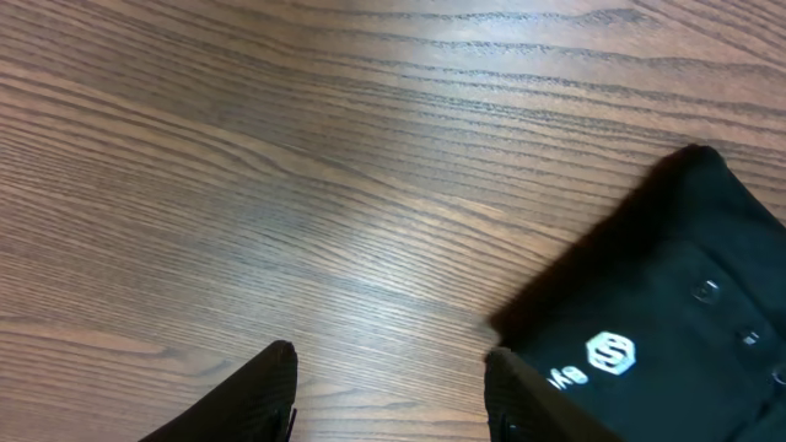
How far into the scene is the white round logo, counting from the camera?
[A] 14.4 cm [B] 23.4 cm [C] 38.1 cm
[B]

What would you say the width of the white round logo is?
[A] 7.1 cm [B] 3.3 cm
[B]

